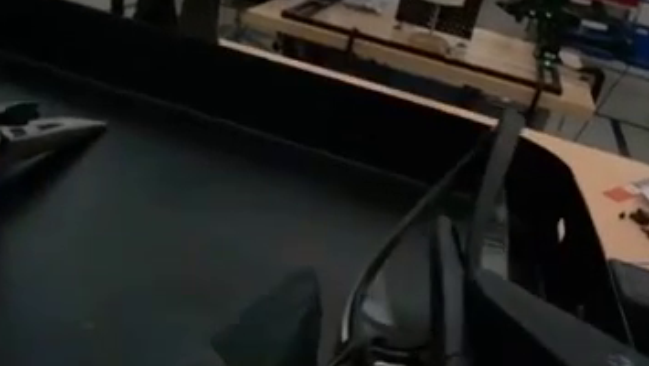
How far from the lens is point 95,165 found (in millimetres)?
244

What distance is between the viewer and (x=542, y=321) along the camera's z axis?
0.081m

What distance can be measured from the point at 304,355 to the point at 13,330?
4.37 inches

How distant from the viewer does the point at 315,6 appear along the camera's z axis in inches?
89.74

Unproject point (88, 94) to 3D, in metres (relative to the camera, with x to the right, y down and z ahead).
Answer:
(-0.118, -0.044, 0.299)

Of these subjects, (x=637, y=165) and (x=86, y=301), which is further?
(x=637, y=165)

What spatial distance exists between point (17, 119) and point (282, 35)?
204.8 centimetres

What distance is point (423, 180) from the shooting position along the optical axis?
28.6 centimetres

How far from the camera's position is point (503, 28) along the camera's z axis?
2540 mm

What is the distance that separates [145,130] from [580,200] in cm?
19.4

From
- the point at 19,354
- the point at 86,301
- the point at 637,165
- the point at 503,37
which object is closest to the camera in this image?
the point at 19,354

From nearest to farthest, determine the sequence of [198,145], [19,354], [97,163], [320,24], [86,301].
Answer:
[19,354] < [86,301] < [97,163] < [198,145] < [320,24]

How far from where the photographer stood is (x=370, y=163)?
0.291 metres

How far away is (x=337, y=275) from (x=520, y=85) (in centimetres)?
192.6

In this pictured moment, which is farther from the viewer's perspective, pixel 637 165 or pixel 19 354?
pixel 637 165

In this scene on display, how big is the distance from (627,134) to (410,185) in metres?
4.063

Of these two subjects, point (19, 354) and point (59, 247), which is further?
point (59, 247)

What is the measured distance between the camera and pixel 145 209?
8.83 inches

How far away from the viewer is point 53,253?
0.626 feet

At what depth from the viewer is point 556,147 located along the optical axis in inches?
56.32

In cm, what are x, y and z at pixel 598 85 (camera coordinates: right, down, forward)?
(99.9, -35.6, 214.1)

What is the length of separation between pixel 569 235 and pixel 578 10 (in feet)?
8.432

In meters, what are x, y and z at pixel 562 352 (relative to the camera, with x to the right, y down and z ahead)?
(0.029, 0.020, 0.071)
